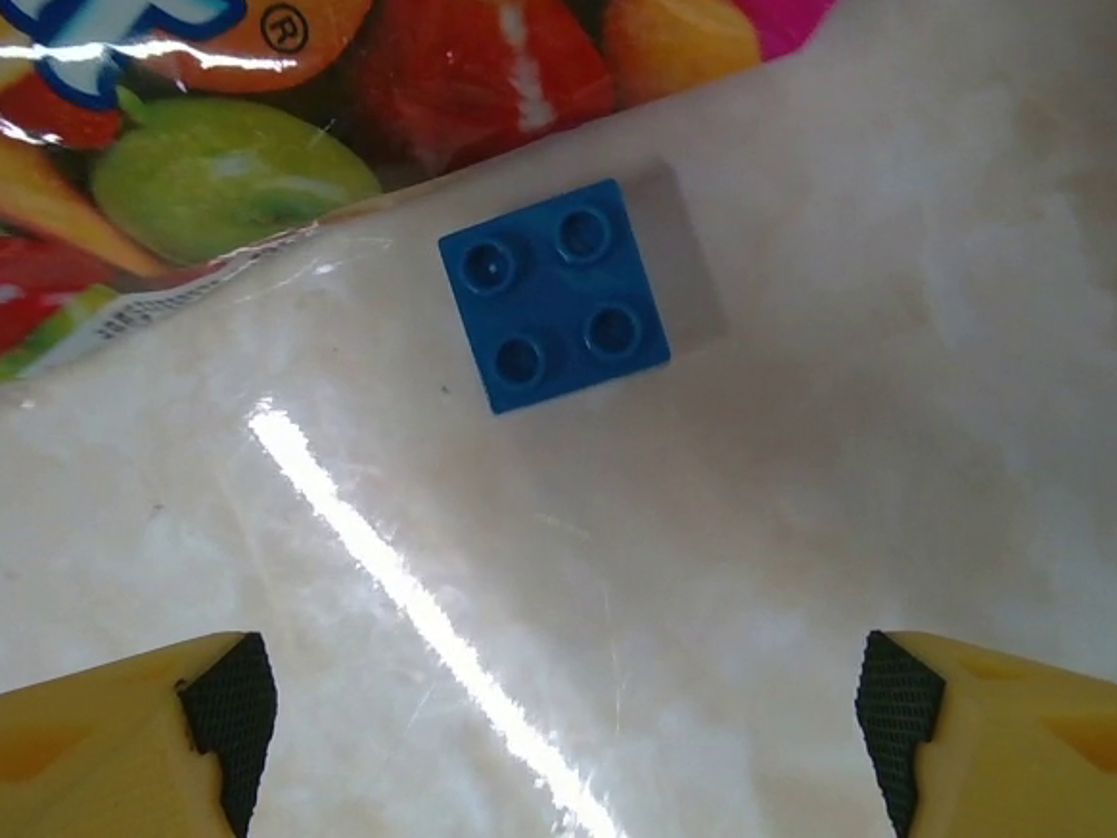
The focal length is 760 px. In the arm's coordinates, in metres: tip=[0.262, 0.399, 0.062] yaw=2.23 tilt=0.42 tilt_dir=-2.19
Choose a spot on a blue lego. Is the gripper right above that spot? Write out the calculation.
Blue lego: pixel (552, 292)
Spot straight below the gripper: (601, 554)
Gap right in the picture ≈ -0.006 m
Gap up in the picture ≈ 0.049 m
Picture right, in the arm's axes = (cos(yaw), sin(yaw)) = (cos(2.23), sin(2.23)) = (-0.612, 0.790)
Picture up, in the arm's axes = (-sin(yaw), cos(yaw)) = (-0.790, -0.612)
Move = gap right × picture right + gap up × picture up = -0.006 × (-0.612, 0.790) + 0.049 × (-0.790, -0.612) = (-0.035, -0.035) m
New position = tip + move = (0.262, 0.399) + (-0.035, -0.035) = (0.227, 0.364) m
Length of the move = √((-0.035)² + (-0.035)²) = 0.049 m
Lined up (within 0.02 m)? 0.049 ≥ 0.02, so no
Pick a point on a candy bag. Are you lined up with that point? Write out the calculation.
Candy bag: pixel (182, 91)
Spot straight below the gripper: (601, 554)
Gap right in the picture ≈ -0.053 m
Gap up in the picture ≈ 0.075 m
Picture right, in the arm's axes = (cos(yaw), sin(yaw)) = (cos(2.23), sin(2.23)) = (-0.612, 0.790)
Picture up, in the arm's axes = (-sin(yaw), cos(yaw)) = (-0.790, -0.612)
Move = gap right × picture right + gap up × picture up = -0.053 × (-0.612, 0.790) + 0.075 × (-0.790, -0.612) = (-0.027, -0.088) m
New position = tip + move = (0.262, 0.399) + (-0.027, -0.088) = (0.235, 0.311) m
Length of the move = √((-0.027)² + (-0.088)²) = 0.092 m
Lined up (within 0.02 m)? 0.092 ≥ 0.02, so no
